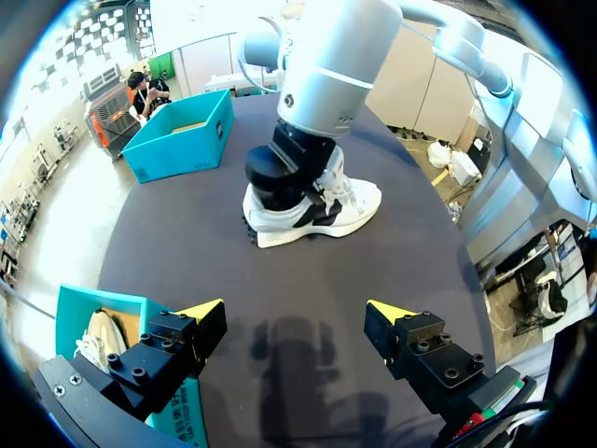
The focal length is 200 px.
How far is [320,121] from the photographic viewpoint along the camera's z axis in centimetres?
18.5

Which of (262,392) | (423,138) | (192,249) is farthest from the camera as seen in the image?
(423,138)

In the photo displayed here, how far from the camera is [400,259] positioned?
36.4cm

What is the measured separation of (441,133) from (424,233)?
110.31 inches

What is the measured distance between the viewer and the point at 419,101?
5.695 ft

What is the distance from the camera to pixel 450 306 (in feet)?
0.980

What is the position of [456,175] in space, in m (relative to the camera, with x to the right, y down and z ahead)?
(1.918, -0.633, 1.731)

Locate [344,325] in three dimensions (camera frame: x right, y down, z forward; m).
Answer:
(0.080, 0.162, 0.296)

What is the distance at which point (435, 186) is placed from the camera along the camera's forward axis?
5.429 feet

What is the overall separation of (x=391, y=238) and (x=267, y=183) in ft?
0.973

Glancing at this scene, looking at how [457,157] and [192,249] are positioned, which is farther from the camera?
[457,157]

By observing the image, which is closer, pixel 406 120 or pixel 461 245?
pixel 461 245

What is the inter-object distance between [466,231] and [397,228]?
0.518 metres

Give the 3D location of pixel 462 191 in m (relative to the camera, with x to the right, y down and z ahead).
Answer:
(1.888, -0.421, 1.636)

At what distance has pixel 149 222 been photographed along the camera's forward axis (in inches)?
16.03

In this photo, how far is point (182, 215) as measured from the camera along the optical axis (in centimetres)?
42.1

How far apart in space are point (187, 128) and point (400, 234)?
34.56 inches

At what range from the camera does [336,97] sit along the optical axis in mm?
159

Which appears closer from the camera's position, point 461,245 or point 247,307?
point 247,307

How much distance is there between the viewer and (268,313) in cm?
30.7

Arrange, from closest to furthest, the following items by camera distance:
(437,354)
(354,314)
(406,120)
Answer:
(437,354)
(354,314)
(406,120)

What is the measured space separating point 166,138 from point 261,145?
29.7 cm

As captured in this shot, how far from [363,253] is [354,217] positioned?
73 mm
